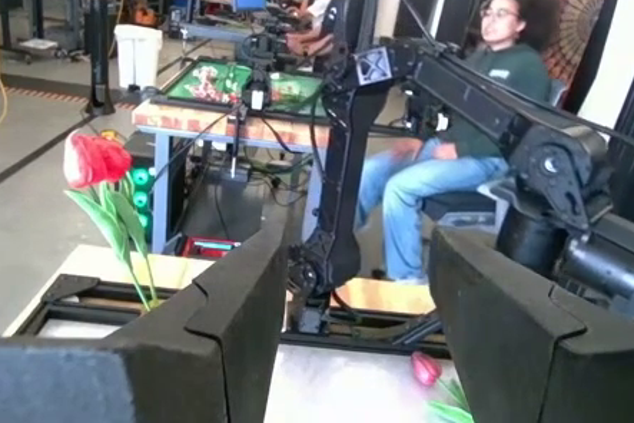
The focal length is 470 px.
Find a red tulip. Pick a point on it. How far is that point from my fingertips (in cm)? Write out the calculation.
Where the fingertips would meet: pixel (365, 250), depth: about 11.0 cm
Red tulip: pixel (98, 159), depth: about 41.6 cm
Ahead = object depth - fingertip depth = 41.6 - 11.0 = 30.6 cm
Right of the fingertips: about -21.2 cm
Down from the fingertips: about -2.7 cm
Distance = sqrt(ahead^2 + right^2 + down^2) = sqrt(30.6^2 + (-21.2)^2 + (-2.7)^2) = 37.3 cm
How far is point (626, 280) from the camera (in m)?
0.363
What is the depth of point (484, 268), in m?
0.080
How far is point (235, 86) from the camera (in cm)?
193.9
